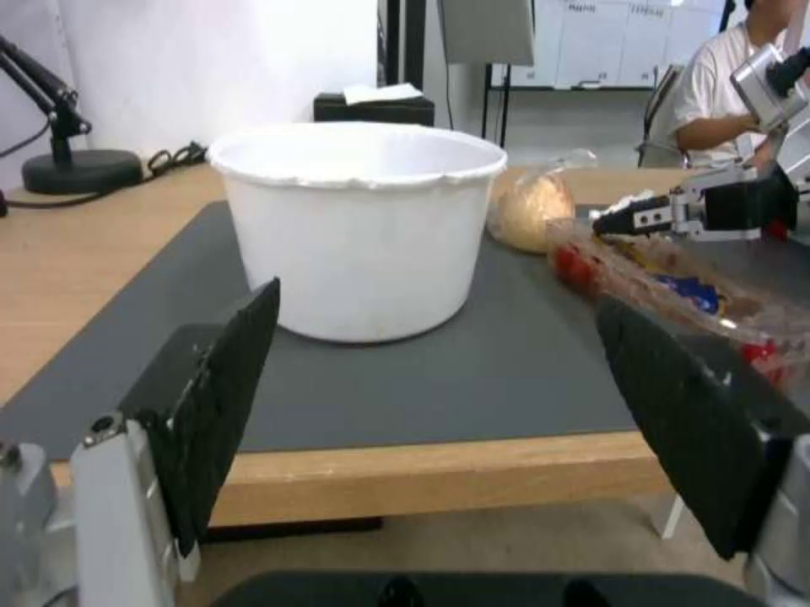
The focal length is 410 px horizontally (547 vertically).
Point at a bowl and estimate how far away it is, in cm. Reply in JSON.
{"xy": [364, 228], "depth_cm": 25.6}
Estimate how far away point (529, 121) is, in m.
3.00
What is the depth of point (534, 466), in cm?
21.7
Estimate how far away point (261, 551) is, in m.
1.07
